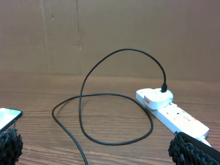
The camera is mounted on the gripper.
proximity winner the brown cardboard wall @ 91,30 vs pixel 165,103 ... Pixel 165,103
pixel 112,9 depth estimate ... 543 mm
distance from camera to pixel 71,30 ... 583 mm
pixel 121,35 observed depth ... 576 mm
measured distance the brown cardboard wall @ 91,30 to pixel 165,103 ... 369 mm
